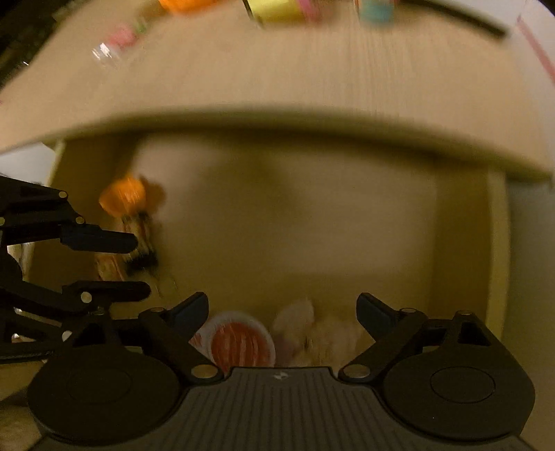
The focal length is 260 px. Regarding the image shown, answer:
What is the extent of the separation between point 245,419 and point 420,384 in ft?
0.14

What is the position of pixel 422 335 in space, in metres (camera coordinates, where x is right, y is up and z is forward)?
(0.046, -0.033, 0.072)

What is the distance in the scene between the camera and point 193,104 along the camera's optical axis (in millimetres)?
168

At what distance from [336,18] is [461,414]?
9.39 inches

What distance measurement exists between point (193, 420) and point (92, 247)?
0.15 m

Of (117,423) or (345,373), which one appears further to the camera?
(345,373)

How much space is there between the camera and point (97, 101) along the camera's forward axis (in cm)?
23.5

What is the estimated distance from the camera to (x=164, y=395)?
0.04 meters

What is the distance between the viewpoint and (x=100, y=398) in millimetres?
39

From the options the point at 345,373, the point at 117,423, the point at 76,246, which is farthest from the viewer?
the point at 76,246

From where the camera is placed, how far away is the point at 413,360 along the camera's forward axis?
5.7 cm

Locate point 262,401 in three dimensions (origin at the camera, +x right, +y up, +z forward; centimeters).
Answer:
(-0.4, -3.5, 4.8)

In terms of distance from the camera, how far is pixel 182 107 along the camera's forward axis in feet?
0.56

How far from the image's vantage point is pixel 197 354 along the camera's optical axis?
0.06m

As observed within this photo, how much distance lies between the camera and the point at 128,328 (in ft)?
0.23

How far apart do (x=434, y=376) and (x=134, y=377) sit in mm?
74

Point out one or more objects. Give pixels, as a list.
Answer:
- open drawer (461, 243)

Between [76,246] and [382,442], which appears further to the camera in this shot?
[76,246]
